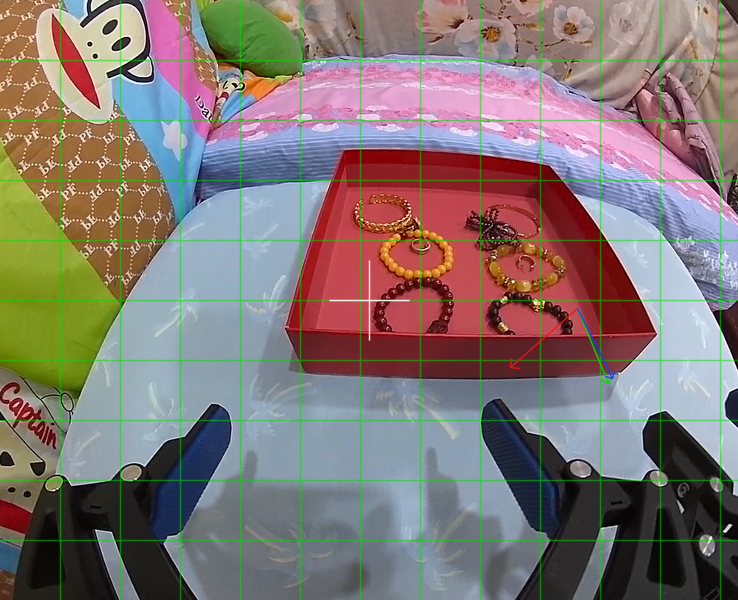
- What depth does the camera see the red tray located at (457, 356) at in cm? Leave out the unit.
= 17.2
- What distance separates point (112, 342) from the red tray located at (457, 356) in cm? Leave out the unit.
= 28.4
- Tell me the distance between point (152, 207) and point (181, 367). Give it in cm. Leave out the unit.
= 20.4
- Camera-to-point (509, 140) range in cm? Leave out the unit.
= 38.4
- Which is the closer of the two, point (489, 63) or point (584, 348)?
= point (584, 348)
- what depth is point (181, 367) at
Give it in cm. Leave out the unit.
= 20.4
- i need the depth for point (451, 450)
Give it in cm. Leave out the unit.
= 16.4
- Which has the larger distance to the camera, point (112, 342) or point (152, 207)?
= point (152, 207)
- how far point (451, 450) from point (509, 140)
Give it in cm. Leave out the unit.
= 41.2
